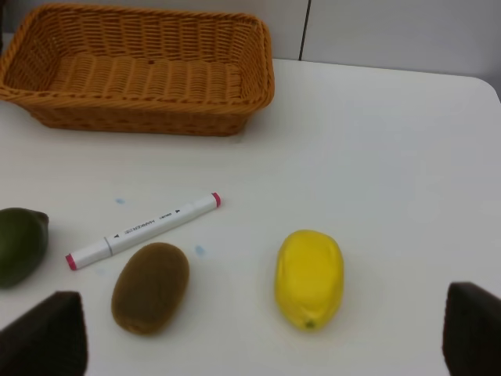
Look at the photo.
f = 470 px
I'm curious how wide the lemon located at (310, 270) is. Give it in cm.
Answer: Roughly 5.5 cm.
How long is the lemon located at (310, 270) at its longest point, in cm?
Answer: About 8.7 cm, I think.
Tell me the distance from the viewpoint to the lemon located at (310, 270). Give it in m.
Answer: Somewhere near 0.390 m.
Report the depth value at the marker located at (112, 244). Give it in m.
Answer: The depth is 0.432 m.
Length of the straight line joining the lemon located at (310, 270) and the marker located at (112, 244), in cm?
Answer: 18.1 cm
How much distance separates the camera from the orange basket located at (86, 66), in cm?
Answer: I'd say 61.9 cm.
